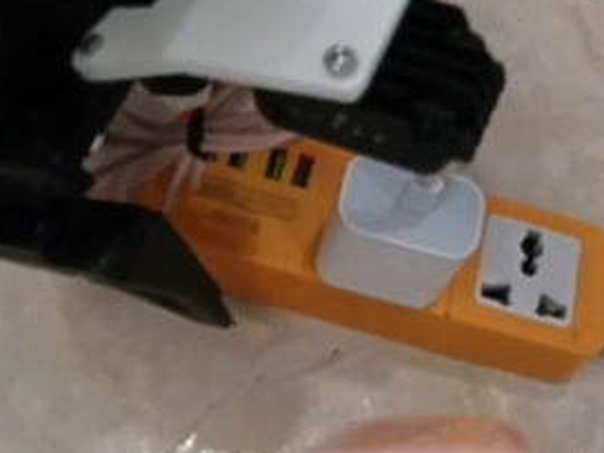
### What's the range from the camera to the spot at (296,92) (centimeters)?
24.3

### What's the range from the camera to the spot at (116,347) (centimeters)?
36.9

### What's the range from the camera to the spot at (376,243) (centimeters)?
32.4

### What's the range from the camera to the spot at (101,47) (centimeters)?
26.1

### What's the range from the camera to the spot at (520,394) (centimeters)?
38.7

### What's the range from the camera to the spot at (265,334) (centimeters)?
38.0

